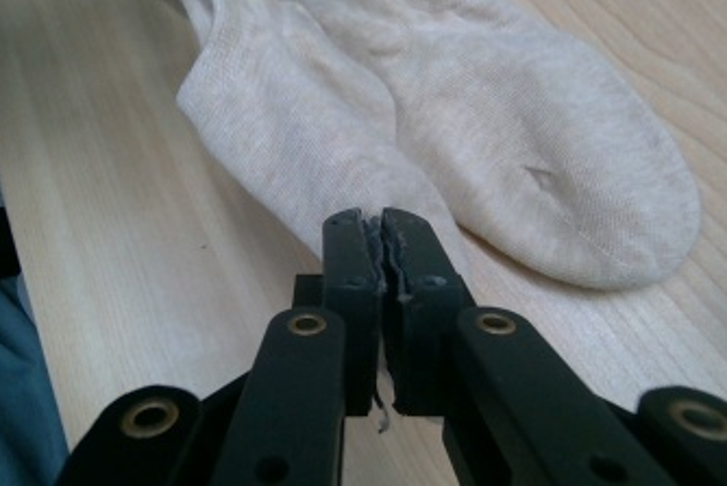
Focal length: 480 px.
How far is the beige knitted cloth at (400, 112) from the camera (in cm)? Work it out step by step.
True span ≈ 16.6 cm
Opposite edges: (185, 81), (681, 154)
Span in the image = √((681 - 185)² + (154 - 81)²) = 501 px
Distance from the camera = focal length · true span / span in the image = 480 · 16.6 / 501 = 15.9 cm
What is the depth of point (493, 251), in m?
0.159
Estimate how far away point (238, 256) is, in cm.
18.0
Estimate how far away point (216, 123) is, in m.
0.154
